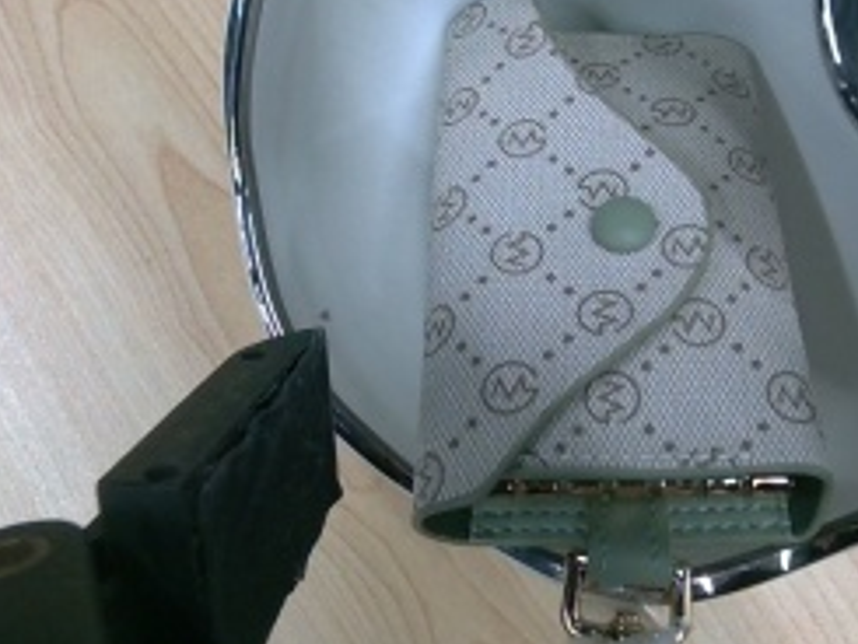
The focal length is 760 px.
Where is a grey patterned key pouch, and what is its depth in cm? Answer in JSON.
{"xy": [621, 407], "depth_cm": 11.4}
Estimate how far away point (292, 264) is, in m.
0.132
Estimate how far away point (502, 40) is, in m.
0.146
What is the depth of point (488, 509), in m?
0.115
